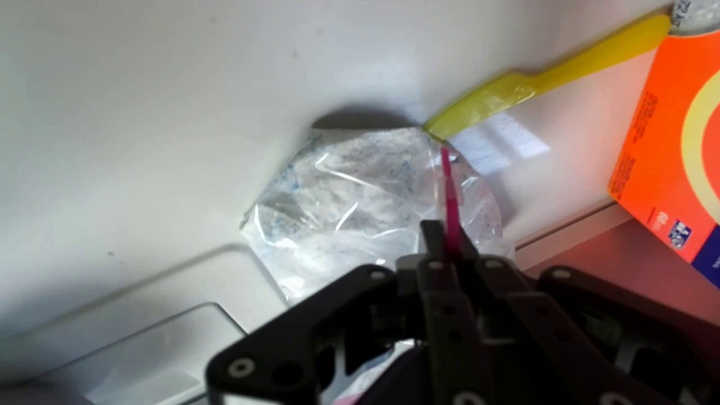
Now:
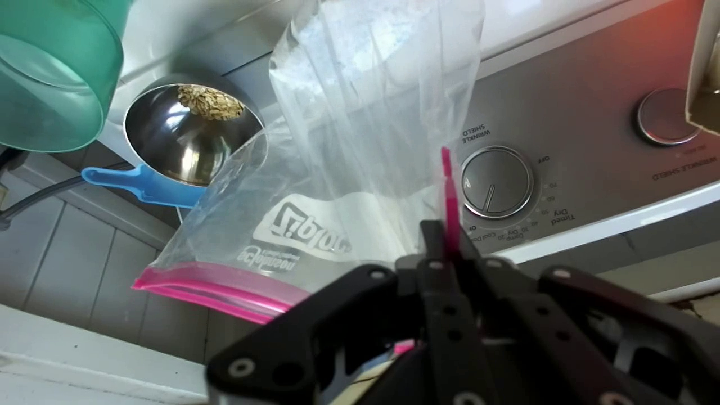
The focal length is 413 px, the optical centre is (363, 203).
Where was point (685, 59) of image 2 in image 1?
hidden
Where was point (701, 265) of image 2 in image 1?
out of view
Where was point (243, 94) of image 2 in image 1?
out of view
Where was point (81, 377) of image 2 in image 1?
out of view
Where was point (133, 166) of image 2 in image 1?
out of view
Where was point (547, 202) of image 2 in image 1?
out of view
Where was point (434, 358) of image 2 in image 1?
on the gripper
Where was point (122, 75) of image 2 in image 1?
out of view
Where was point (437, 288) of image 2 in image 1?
on the gripper
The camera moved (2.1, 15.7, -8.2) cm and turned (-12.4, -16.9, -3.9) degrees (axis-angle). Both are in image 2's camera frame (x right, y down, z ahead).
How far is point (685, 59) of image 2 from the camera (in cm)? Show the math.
Same point in image 1: hidden, so can't triangulate
Estimated depth ≈ 35.8 cm
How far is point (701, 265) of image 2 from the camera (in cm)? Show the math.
Same point in image 1: out of view, so can't triangulate
Estimated depth ≈ 49.2 cm
